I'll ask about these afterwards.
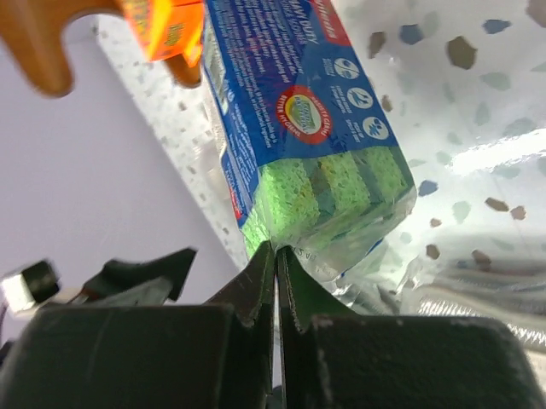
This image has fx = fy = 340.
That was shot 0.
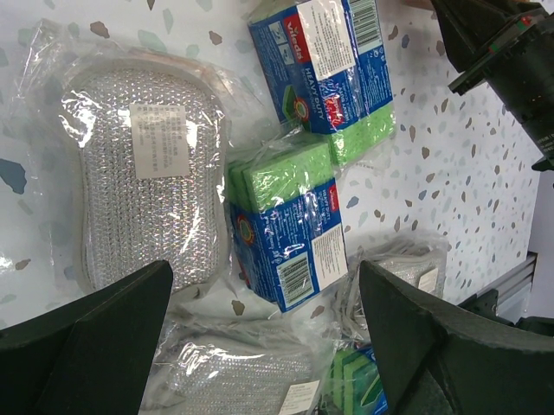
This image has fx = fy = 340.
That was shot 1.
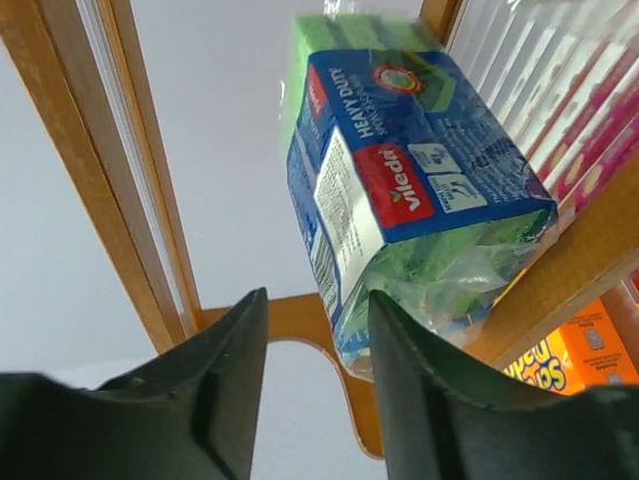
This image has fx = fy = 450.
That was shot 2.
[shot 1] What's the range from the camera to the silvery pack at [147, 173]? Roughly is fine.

approximately 19 centimetres

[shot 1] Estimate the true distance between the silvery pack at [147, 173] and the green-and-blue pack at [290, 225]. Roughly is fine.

approximately 11 centimetres

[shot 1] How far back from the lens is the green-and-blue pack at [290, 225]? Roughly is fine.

approximately 25 centimetres

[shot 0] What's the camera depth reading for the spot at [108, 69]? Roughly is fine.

approximately 72 centimetres

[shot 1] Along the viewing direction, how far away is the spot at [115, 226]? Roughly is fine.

approximately 18 centimetres

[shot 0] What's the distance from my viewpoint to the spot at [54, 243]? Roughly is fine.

approximately 64 centimetres

